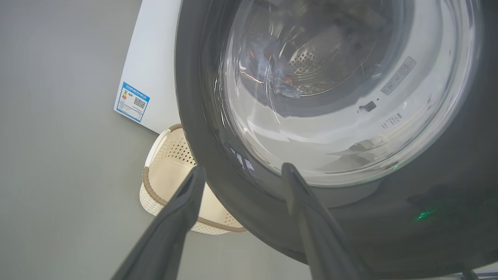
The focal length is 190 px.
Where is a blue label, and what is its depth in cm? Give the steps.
Pixel: (132, 102)
Edge pixels: (119, 96), (145, 109)
Apparent size = √((145 − 119)² + (109 − 96)²) = 29 px
True size ≈ 7.2 cm
Depth = focal length × true size / apparent size = 190 × 7.2 / 29 = 47.2 cm
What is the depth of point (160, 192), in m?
0.513
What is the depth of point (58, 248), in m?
0.326
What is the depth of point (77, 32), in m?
0.607
